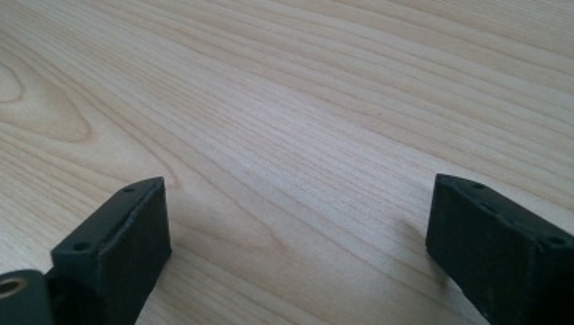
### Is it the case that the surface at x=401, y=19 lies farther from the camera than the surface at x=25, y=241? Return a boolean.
true

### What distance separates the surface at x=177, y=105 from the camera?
around 12.8 centimeters

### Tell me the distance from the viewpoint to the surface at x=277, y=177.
around 11.4 centimeters

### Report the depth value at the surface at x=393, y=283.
around 9.9 centimeters

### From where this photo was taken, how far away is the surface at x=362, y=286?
around 9.8 centimeters

